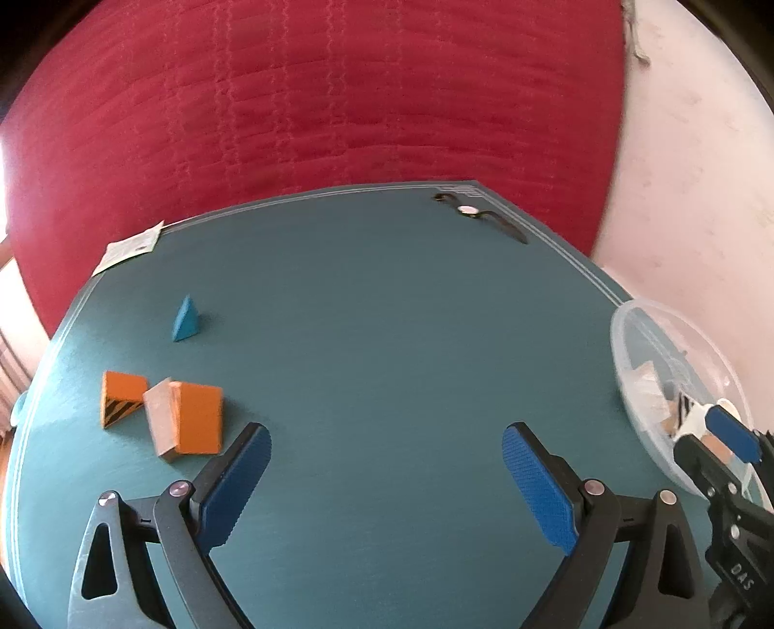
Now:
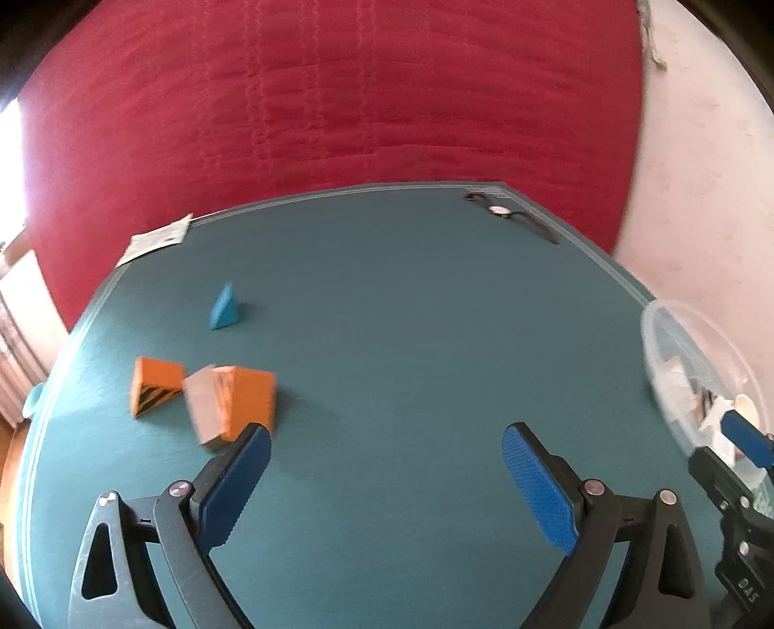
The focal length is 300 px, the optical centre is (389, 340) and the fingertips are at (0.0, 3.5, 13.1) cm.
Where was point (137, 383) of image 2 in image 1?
[104, 396]
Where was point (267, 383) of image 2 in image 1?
[214, 397]
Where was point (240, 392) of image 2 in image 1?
[187, 407]
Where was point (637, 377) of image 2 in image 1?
[606, 384]
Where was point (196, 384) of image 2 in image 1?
[155, 397]
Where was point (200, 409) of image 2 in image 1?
[157, 421]
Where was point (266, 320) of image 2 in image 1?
[223, 330]
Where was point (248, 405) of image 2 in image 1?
[196, 419]
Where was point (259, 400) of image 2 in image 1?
[207, 414]
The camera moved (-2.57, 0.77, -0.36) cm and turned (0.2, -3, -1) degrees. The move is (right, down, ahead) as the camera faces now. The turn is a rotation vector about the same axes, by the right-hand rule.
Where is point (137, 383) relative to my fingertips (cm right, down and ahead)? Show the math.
Match in image 1: (104, 396)
Lens distortion: too large to triangulate
Estimated depth ≈ 15.9 cm
Right of the camera ≈ -18.3 cm
Down from the camera ≈ 3.1 cm
Offset = (right, down, depth) − fingertips = (-18.3, 3.1, 15.9) − (0.0, 3.5, 13.1) = (-18.3, -0.4, 2.8) cm
Is that point where the fingertips would close? no
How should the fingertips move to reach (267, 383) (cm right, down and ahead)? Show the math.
Match in image 1: (214, 397)
Lens distortion: too large to triangulate
Estimated depth ≈ 16.8 cm
Right of the camera ≈ -7.3 cm
Down from the camera ≈ 2.5 cm
Offset = (right, down, depth) − fingertips = (-7.3, 2.5, 16.8) − (0.0, 3.5, 13.1) = (-7.3, -1.0, 3.7) cm
Is that point where the fingertips would close? no
